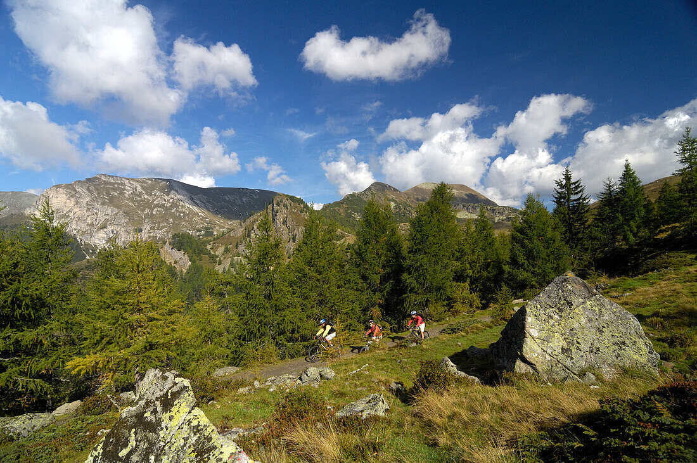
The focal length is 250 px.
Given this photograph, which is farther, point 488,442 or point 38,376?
point 38,376

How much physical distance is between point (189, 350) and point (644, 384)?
24396 millimetres

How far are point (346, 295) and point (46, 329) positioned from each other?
20.9 m

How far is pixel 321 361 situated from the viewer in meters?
17.8

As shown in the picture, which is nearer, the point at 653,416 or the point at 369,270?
the point at 653,416

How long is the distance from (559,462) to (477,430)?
6.19 ft

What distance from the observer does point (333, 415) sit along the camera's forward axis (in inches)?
292

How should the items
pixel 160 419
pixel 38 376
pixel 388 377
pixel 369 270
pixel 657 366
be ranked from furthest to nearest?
pixel 369 270 > pixel 38 376 > pixel 388 377 > pixel 657 366 > pixel 160 419

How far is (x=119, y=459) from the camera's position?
4246 mm

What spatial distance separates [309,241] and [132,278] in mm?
13586

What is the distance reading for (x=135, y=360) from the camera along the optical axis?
536 inches

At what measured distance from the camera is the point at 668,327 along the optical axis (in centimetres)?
1159

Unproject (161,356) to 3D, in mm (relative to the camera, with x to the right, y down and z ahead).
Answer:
(-10282, 6913, 14023)

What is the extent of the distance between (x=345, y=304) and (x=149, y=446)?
20.7m

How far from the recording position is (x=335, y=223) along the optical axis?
1091 inches

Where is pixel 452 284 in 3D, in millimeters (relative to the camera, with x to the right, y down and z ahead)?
(11877, 6065, 29000)

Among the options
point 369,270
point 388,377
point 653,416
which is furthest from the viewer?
point 369,270

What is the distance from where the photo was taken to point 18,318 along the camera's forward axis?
16.0 metres

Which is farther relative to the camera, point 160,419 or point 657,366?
point 657,366

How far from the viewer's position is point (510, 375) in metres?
8.70

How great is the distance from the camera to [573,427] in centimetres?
474

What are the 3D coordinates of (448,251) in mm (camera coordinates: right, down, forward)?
(11494, 2335, 29312)

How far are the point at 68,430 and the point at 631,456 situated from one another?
1655 cm
